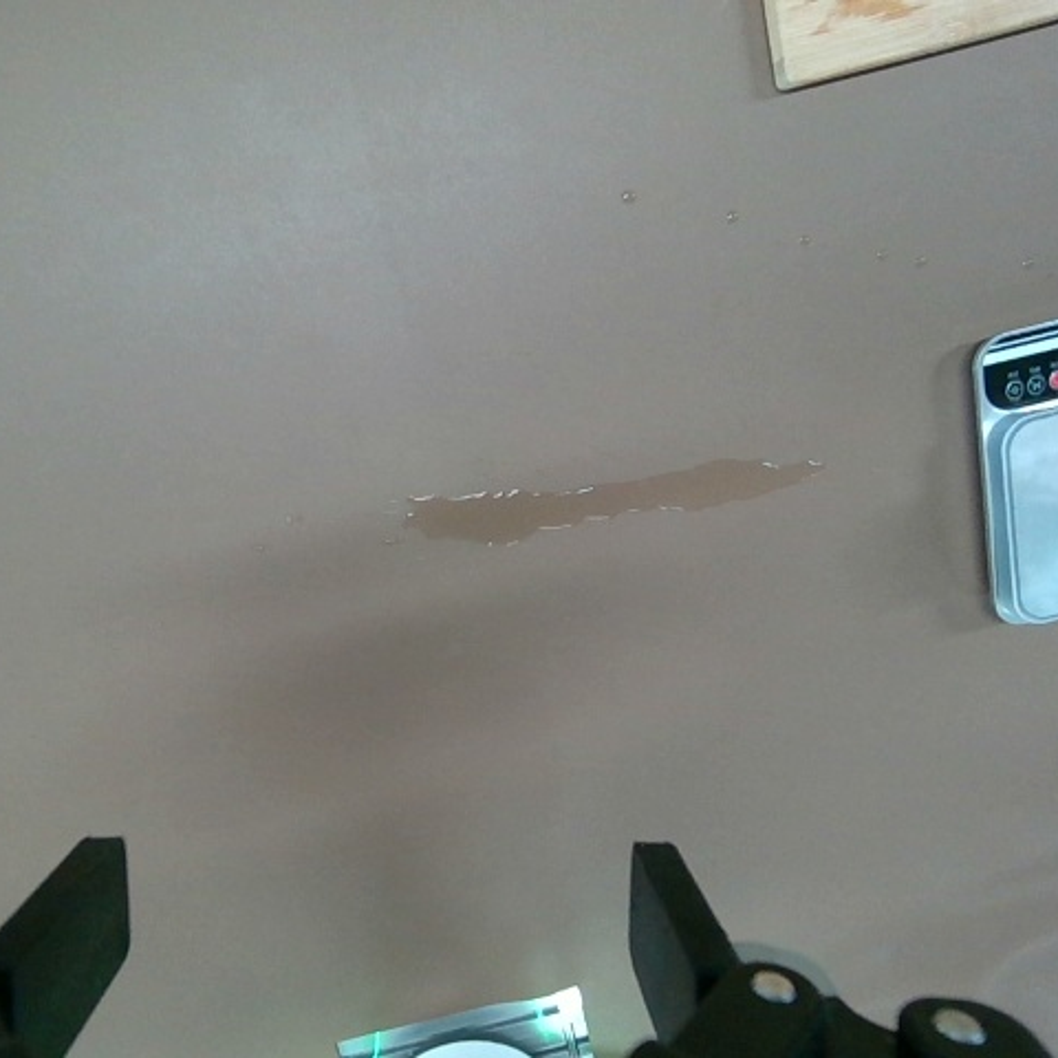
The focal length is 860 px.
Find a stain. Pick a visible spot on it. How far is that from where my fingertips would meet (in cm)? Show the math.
Where the fingertips would meet: at (383, 861), depth ≈ 16.4 cm
Stain: at (510, 516), depth ≈ 57.4 cm
Forward = object depth − fingertip depth = 57.4 − 16.4 = 41.0 cm
Right of the fingertips ≈ 6.0 cm
Down from the fingertips ≈ -7.7 cm
Distance = √(forward² + right² + down²) = √(41.0² + 6.0² + (-7.7)²) = 42.1 cm
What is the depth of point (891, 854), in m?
0.65
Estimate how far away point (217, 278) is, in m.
0.53
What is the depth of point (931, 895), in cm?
66.2
